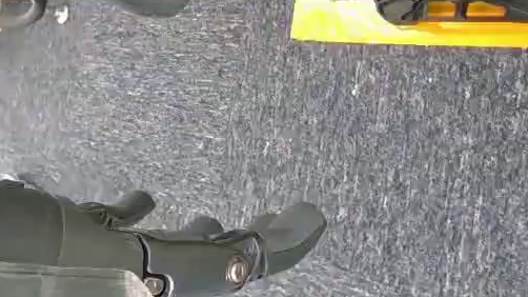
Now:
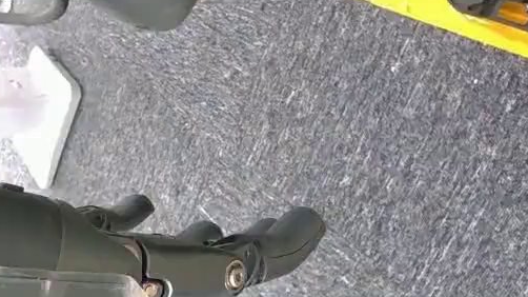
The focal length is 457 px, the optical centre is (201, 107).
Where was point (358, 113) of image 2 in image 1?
[334, 143]
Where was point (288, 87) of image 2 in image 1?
[262, 140]
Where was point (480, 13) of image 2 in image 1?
[413, 19]
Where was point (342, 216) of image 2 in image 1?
[349, 251]
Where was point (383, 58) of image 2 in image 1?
[342, 85]
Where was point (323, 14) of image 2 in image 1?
[276, 63]
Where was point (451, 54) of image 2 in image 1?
[401, 63]
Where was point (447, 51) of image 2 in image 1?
[396, 61]
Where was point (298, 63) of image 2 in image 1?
[265, 114]
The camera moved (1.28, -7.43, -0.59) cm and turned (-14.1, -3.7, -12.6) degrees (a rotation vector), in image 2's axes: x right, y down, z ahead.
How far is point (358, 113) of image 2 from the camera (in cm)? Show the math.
Match in image 1: (334, 143)
Lens distortion: small
Without the rotation = (334, 143) rotated by (14.1, 3.7, 12.6) degrees = (368, 63)
Shift in y = 63 - 113 = -50 px
Pixels from centre = 63 - 107 = -44 px
Depth = (focal length * move down - pixels from centre * move ahead) / shift = (457 * (-7.43) - (-44) * (-0.59)) / (-50) = (-3395.51 - 25.96) / (-50) = -3421.47 / (-50) = 68.4 cm
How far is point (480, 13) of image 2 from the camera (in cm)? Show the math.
Match in image 1: (413, 19)
Lens distortion: small
Without the rotation = (413, 19) rotated by (14.1, 3.7, 12.6) degrees = (496, -51)
Shift in y = -51 - 13 = -64 px
Pixels from centre = -51 - 107 = -158 px
Depth = (focal length * move down - pixels from centre * move ahead) / shift = (457 * (-7.43) - (-158) * (-0.59)) / (-64) = (-3395.51 - 93.22) / (-64) = -3488.73 / (-64) = 54.5 cm
